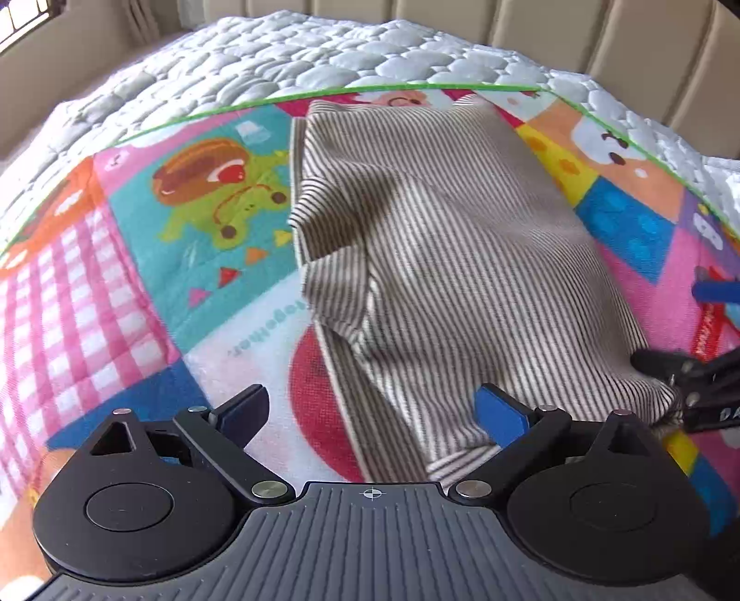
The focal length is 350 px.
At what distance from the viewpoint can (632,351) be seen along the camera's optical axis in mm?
169

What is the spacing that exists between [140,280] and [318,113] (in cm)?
17.1

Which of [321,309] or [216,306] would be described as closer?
[321,309]

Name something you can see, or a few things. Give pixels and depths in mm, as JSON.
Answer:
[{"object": "white quilted mattress", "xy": [287, 50], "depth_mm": 402}, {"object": "burger cartoon", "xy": [203, 170], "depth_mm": 250}, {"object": "bright patchwork play mat", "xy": [138, 287], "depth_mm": 195}]

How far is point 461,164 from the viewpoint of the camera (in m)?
0.210

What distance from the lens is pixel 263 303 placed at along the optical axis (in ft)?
0.635

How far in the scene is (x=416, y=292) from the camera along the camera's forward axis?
168 millimetres

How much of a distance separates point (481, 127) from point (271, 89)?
0.260m

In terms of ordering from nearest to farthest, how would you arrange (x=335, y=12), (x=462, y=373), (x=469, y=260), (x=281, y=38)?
(x=462, y=373) < (x=469, y=260) < (x=281, y=38) < (x=335, y=12)

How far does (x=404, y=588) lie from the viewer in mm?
38

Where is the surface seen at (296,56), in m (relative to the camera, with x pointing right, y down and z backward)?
(-0.106, -0.355, -0.389)

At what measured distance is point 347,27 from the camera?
0.477 m

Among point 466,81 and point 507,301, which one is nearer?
point 507,301

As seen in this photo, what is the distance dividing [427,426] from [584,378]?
0.081m

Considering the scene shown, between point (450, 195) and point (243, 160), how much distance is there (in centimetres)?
17.4

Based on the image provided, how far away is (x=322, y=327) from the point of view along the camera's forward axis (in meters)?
0.170

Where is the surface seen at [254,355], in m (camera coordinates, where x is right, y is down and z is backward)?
(-0.063, 0.027, -0.178)

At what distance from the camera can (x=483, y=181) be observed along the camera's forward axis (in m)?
0.206
